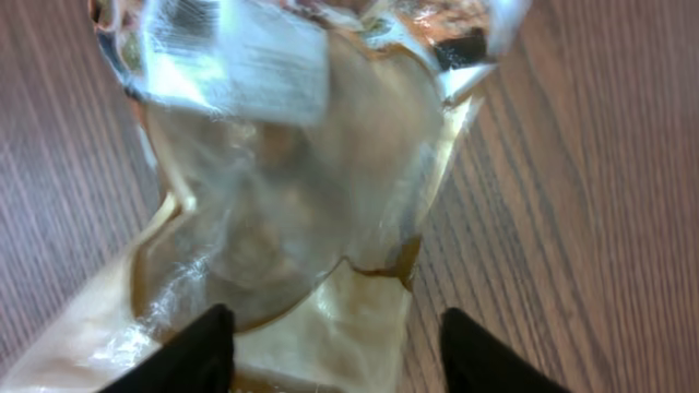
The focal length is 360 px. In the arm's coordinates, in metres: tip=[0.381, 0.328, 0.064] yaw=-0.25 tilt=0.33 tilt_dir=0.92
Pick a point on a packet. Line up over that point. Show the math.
Packet: at (280, 186)
Going straight down, the gripper lands at: (328, 258)
Offset right in the picture ≈ -0.020 m
Offset up in the picture ≈ 0.032 m
Picture right, in the arm's axes = (cos(yaw), sin(yaw)) = (cos(-0.25), sin(-0.25)) = (0.969, -0.247)
Picture up, in the arm's axes = (-sin(yaw), cos(yaw)) = (0.247, 0.969)
Move = offset right × picture right + offset up × picture up = -0.020 × (0.969, -0.247) + 0.032 × (0.247, 0.969) = (-0.011, 0.036) m
New position = tip + move = (0.381, 0.328) + (-0.011, 0.036) = (0.370, 0.364) m
Distance to move = √((-0.011)² + 0.036²) = 0.038 m
Lined up already (within 0.02 m)? 0.038 ≥ 0.02, so no
